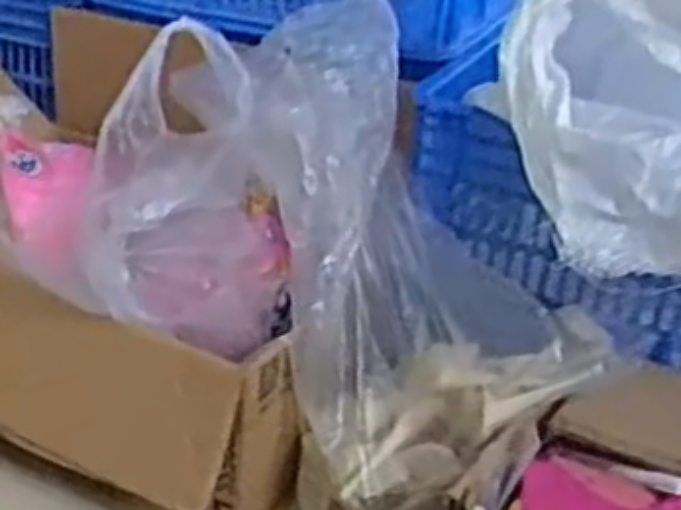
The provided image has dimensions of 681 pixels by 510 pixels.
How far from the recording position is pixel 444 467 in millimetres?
1186

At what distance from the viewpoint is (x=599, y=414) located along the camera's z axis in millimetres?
1176

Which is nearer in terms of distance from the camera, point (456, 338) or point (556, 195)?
point (556, 195)

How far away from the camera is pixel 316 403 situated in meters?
1.194

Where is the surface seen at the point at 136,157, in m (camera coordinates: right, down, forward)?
(-0.181, -0.088, 1.069)

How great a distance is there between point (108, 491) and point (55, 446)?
0.248 feet

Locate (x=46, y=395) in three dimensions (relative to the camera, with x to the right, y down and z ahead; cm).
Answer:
(-30.9, 14.7, 123.6)

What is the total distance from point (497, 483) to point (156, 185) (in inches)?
15.99

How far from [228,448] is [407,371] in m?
0.192

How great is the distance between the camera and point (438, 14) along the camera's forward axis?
1335 millimetres

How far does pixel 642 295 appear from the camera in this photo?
4.129ft

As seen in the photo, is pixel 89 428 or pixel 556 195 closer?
pixel 556 195

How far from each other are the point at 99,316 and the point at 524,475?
428mm

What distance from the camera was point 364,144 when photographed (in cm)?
119.4

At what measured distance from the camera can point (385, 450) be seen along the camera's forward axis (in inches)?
47.17

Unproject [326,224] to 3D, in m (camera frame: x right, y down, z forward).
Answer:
(-0.015, -0.029, 1.190)

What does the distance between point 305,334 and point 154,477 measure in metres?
0.208

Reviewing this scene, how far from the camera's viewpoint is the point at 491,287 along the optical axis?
4.048ft

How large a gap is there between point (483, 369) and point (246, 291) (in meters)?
0.249

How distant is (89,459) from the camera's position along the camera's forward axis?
1.228 metres
